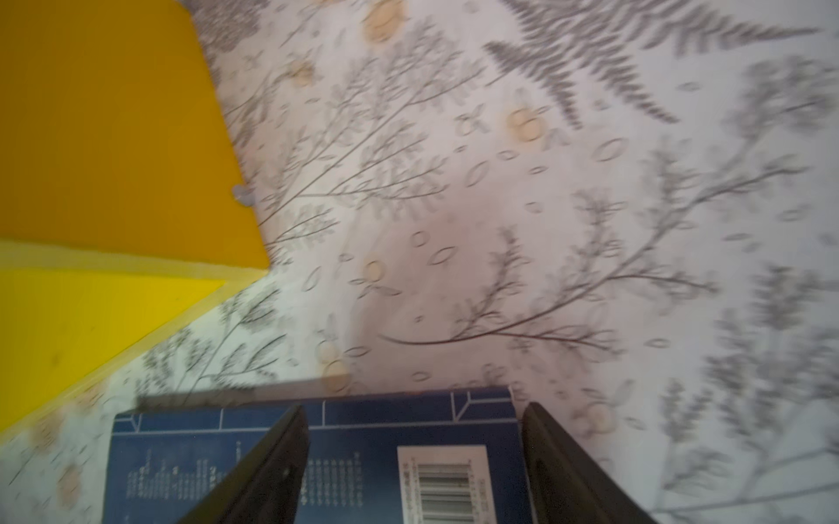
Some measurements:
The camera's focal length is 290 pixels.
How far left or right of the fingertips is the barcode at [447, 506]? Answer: right by 1.1 cm
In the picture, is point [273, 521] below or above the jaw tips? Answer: below
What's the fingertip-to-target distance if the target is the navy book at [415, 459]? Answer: 1.2 cm
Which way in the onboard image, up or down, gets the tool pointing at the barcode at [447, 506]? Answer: down
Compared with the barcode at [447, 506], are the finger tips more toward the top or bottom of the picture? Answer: top
